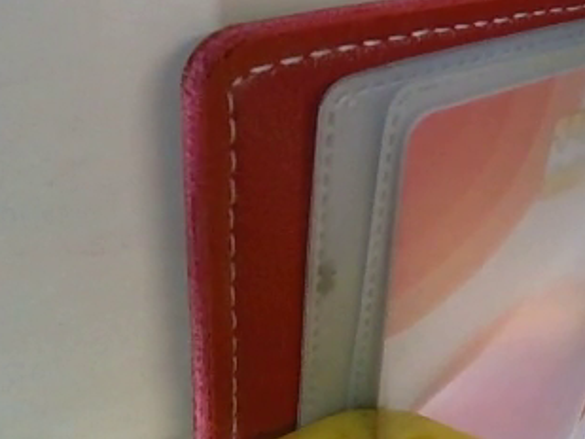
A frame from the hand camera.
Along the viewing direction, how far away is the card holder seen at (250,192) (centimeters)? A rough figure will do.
about 7 centimeters
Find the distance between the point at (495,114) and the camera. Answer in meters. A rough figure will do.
about 0.08 meters
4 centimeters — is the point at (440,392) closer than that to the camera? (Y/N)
N
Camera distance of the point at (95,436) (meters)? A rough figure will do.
about 0.08 meters
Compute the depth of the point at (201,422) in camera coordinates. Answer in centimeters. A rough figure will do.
about 8 centimeters
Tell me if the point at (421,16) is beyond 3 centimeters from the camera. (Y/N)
Y
